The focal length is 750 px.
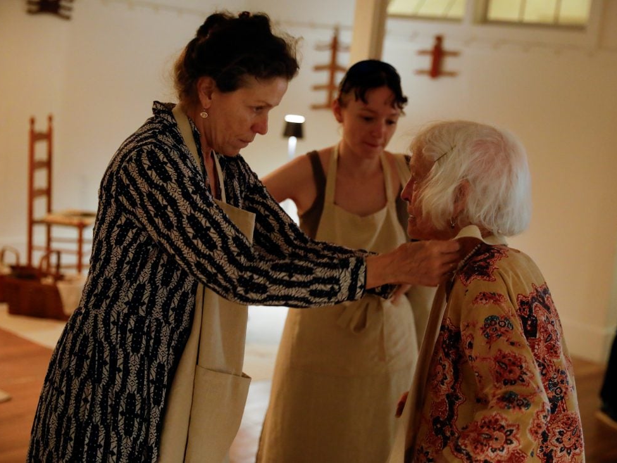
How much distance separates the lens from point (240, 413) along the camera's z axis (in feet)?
5.39

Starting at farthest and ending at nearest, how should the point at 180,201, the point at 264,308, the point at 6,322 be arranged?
1. the point at 264,308
2. the point at 6,322
3. the point at 180,201

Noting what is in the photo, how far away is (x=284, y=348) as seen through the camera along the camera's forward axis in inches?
96.3

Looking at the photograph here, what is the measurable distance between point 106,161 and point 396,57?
3075mm

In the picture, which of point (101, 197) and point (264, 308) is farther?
point (264, 308)

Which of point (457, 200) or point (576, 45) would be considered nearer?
point (457, 200)

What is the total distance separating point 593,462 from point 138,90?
5551 millimetres

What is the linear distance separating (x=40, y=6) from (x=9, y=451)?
4.71 meters

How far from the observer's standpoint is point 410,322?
95.5 inches

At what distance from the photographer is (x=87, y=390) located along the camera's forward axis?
155cm

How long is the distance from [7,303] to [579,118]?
181 inches

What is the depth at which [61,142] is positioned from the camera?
7241 millimetres

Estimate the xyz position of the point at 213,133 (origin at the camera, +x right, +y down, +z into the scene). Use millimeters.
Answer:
(-211, -217, 1676)

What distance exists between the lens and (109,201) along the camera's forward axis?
1526mm

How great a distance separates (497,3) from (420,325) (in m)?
4.59

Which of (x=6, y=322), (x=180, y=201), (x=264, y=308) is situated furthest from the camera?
(x=264, y=308)

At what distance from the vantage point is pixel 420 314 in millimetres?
2597

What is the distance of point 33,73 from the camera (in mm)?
6987

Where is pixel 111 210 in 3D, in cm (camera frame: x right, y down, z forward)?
(-40, -4, 153)

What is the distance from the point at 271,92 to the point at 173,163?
30cm

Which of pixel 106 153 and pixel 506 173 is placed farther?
pixel 106 153

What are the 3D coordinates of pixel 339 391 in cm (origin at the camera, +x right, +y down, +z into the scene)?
(10, 49, 233)

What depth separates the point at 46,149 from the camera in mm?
7174
